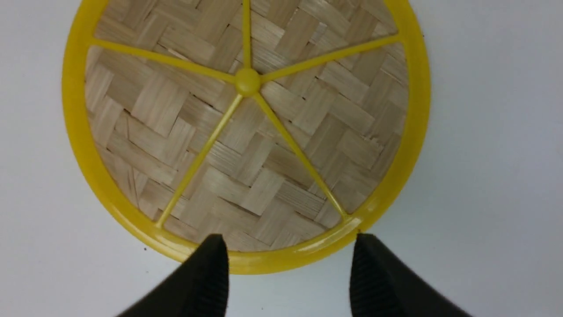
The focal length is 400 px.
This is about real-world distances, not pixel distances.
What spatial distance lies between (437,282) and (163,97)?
20.4 centimetres

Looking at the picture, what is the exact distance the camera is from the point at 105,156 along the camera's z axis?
233 millimetres

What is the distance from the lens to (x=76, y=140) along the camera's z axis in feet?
0.76

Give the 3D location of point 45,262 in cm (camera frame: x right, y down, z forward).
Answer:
(-14.2, 5.9, 23.8)

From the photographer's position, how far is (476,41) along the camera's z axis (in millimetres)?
251

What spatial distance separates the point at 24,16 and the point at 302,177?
18.8 cm

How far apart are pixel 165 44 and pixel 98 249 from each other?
5.02 inches

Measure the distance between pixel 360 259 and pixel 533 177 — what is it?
0.21 meters

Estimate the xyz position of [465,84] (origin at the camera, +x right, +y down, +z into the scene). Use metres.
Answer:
(0.115, -0.050, 0.251)

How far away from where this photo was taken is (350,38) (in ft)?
0.76

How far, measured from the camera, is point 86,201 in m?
0.24

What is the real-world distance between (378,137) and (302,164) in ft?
0.16

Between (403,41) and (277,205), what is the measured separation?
0.12 metres

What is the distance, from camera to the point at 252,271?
0.790ft

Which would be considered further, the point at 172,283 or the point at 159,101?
the point at 159,101

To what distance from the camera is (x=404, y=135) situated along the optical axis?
24.3cm

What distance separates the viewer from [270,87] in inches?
8.77

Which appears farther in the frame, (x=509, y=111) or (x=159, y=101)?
(x=509, y=111)

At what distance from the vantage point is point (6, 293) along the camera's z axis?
237 mm

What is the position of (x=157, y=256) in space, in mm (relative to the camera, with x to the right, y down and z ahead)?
(-77, 57, 243)

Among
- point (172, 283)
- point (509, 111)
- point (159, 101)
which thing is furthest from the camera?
point (509, 111)

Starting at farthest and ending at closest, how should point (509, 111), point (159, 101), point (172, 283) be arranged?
point (509, 111), point (159, 101), point (172, 283)

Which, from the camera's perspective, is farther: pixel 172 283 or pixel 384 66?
pixel 384 66
